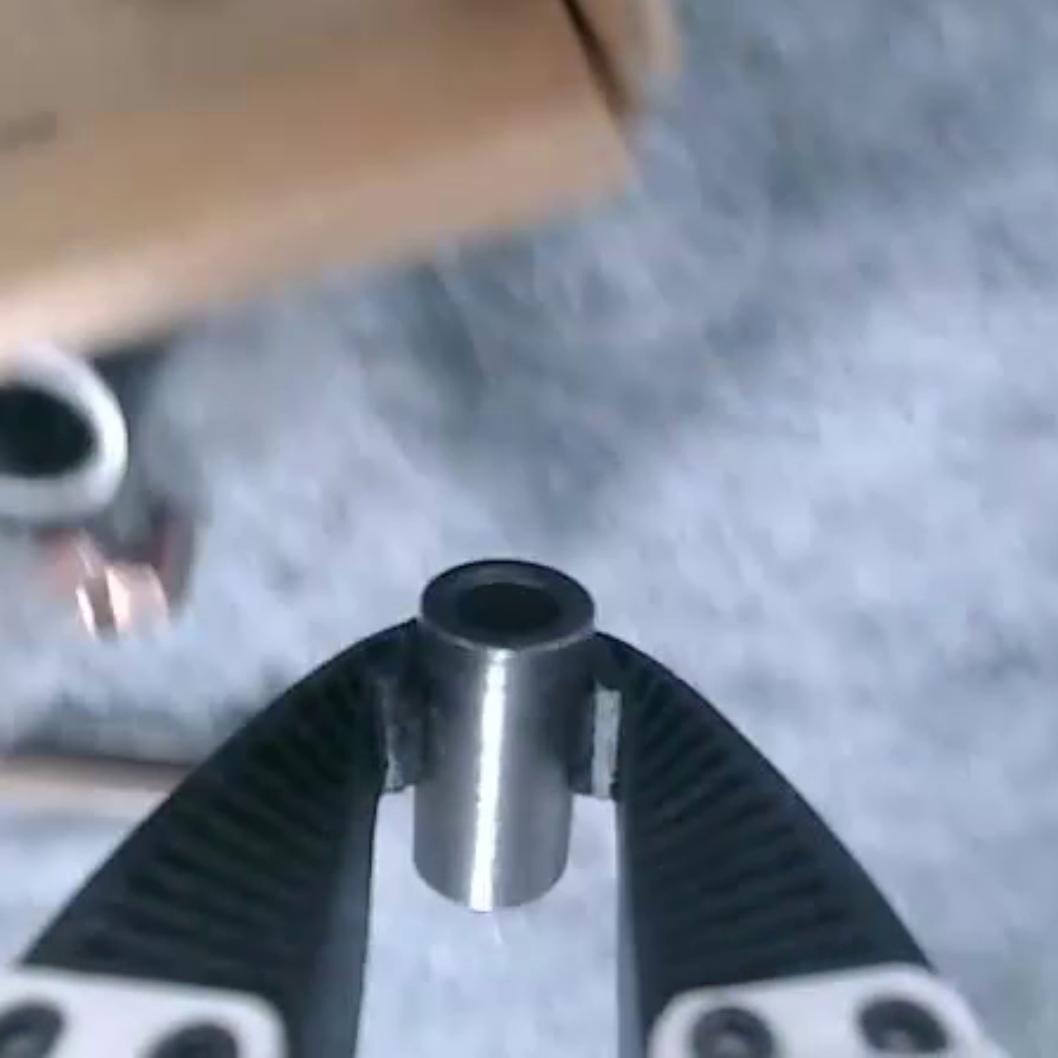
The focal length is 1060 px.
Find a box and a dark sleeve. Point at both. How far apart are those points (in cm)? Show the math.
Box: at (197, 185), depth ≈ 8.3 cm
Dark sleeve: at (498, 739), depth ≈ 11.0 cm
Offset in the image plane ≈ 5.4 cm
Depth offset = 11.0 - 8.3 = 2.7 cm
Total distance = sqrt(offset in the image plane^2 + depth offset^2) = sqrt(5.4^2 + 2.7^2) = 6.0 cm
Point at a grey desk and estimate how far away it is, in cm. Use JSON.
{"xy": [1023, 396], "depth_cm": 13.5}
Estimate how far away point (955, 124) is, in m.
0.11
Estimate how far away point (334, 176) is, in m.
0.08
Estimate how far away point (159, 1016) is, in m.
0.07
